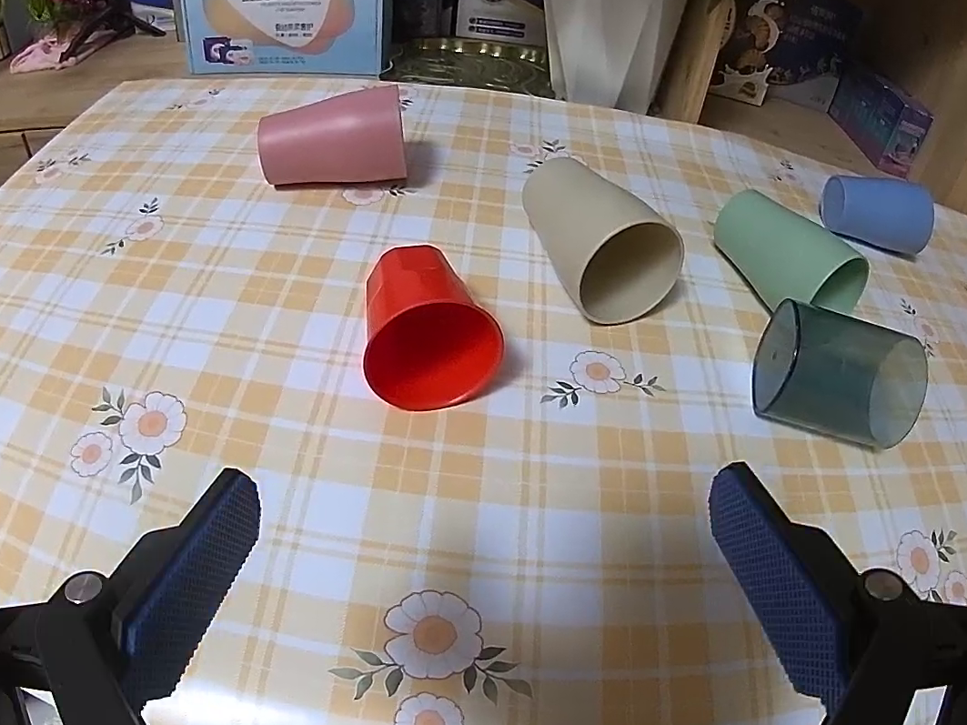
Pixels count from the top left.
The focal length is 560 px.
Prompt: Looking at the picture, what's the actual width of the red cup at 437,347 in centimeters? Leave out the unit.
Response: 6.1

Prompt: Depth check: which is nearer the camera, the red cup at 437,347 or the flower pot at 609,30?
Response: red cup

Prompt: Compute the depth of the yellow plaid floral cloth at 487,609 in camera coordinates. (Unit: centimeters) Leave out the unit.
Response: 20.5

